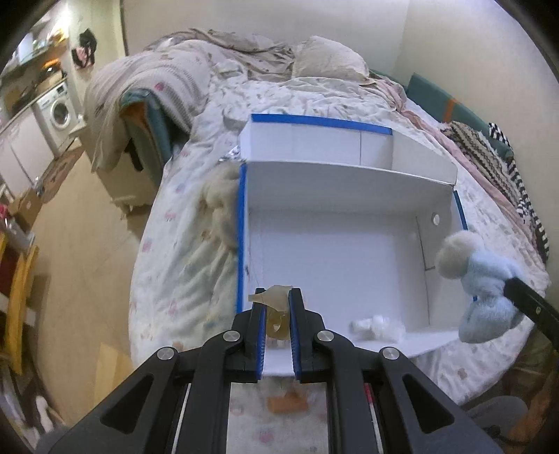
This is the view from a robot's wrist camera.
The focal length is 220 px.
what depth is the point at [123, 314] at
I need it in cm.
The point at [123, 314] sits about 72 centimetres away.
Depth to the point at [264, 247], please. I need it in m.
0.33 metres from the camera.
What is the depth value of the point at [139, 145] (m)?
Maybe 0.41 metres.
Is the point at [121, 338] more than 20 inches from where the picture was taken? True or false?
true
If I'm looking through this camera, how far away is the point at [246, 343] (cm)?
Around 8 centimetres.
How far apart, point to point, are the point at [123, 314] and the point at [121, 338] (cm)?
11 centimetres
